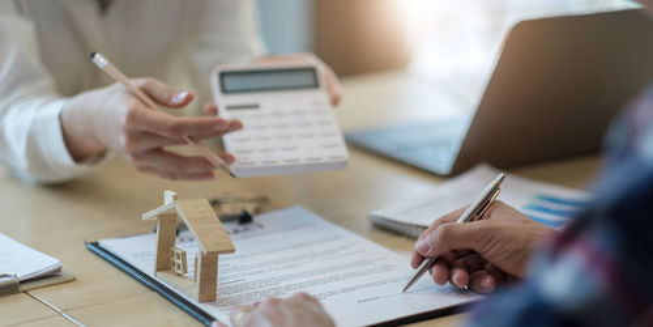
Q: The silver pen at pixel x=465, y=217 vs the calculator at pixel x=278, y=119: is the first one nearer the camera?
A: Yes.
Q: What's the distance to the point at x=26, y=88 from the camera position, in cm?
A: Approx. 128.7 centimeters.
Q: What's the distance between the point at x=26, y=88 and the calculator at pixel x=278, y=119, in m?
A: Approx. 0.279 meters.
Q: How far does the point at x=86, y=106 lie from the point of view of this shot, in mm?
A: Approx. 1193 millimeters.
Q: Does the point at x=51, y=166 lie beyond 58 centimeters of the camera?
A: Yes.
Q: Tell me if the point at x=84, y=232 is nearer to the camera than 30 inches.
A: No.
